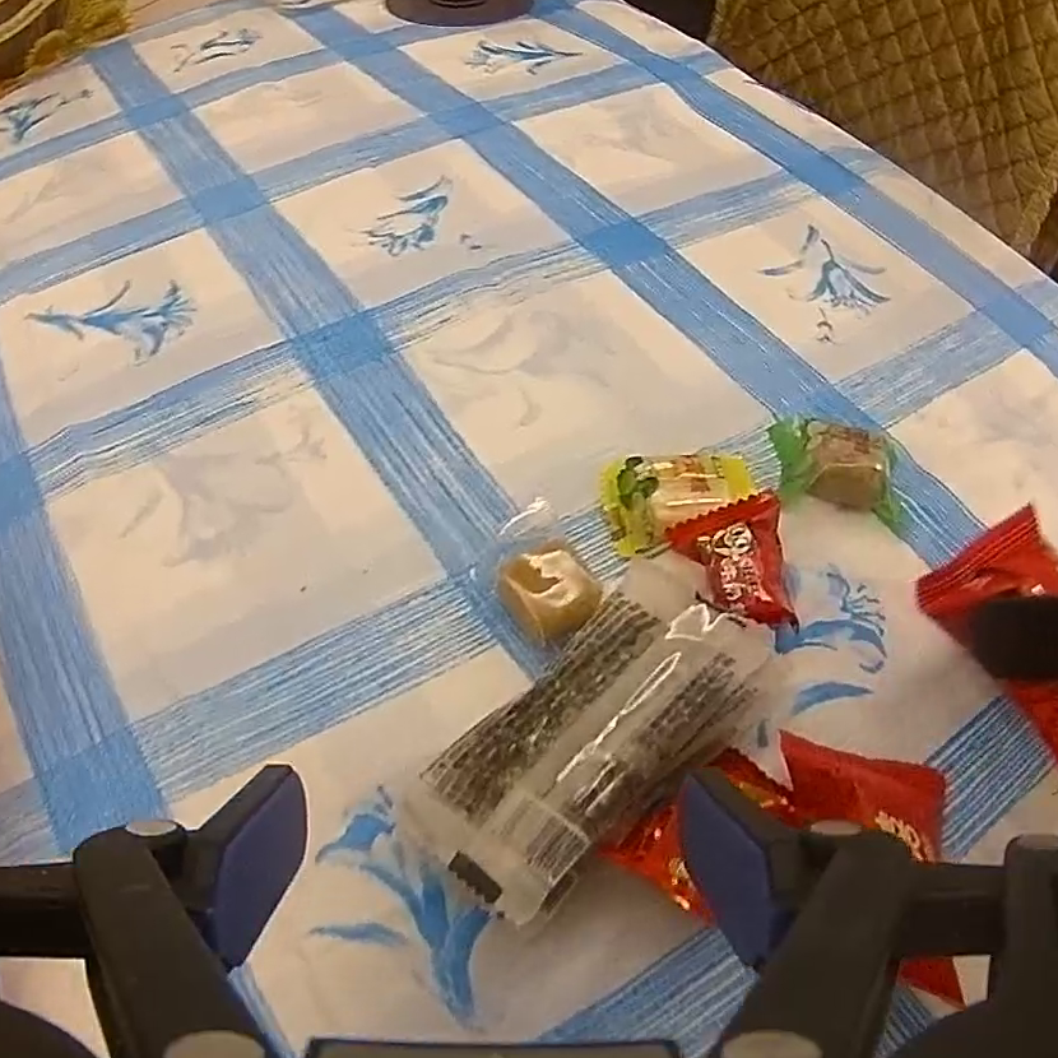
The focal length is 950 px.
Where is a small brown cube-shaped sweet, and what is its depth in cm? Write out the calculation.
Pixel: (551, 589)
Endpoints: (513, 617), (583, 563)
Size in pixels = √((583 − 513)² + (617 − 563)²) = 88 px
True size ≈ 2.2 cm
Distance from the camera = focal length × true size / size in pixels = 950 × 2.2 / 88 = 23.8 cm
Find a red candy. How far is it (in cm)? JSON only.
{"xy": [734, 543], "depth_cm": 23.4}
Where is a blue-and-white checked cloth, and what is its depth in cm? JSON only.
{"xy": [203, 358], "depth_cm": 30.1}
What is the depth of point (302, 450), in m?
0.277
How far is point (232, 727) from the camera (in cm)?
22.2
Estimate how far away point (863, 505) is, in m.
0.262
